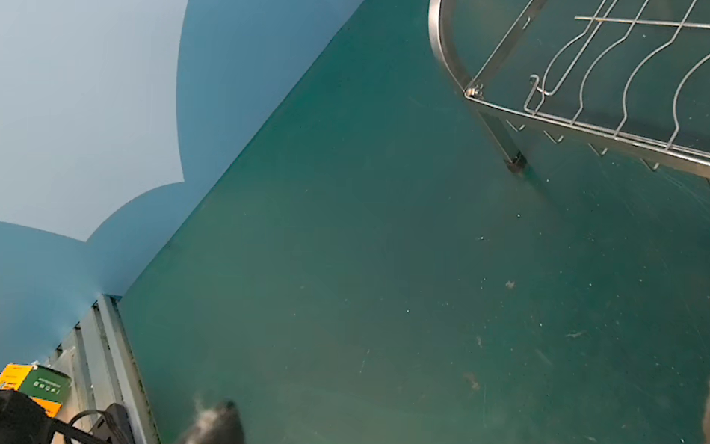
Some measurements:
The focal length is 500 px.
Depth reading at pixel (468, 430)? (Unit: centimetres) Digits only.
31.5
Estimate the camera's range to pixel (511, 170). (Unit: centimetres) Digits only.
38.3
Is pixel (64, 111) farther from the camera than pixel (450, 414), or is it the other way around?
pixel (64, 111)
Say which is nearer to the lens: pixel (131, 416) or pixel (151, 315).
pixel (131, 416)
I'd like to know the distance between pixel (131, 416) and pixel (450, 414). (Unit: centimetres) Digits only.
35.5
How far does pixel (137, 280) lie from the point of view of this shot? (Unit: centimetres) Digits only.
73.7
